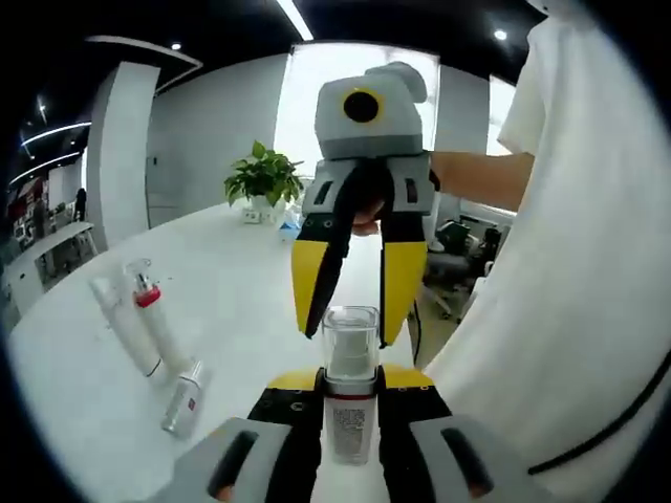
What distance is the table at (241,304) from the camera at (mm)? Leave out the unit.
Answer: 411
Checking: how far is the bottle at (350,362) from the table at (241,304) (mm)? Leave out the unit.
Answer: 383
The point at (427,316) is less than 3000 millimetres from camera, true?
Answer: Yes
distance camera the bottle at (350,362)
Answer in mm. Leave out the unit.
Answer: 95
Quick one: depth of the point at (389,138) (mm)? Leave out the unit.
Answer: 132
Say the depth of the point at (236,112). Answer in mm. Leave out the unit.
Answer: 1935
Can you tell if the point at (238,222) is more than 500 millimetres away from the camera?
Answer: Yes
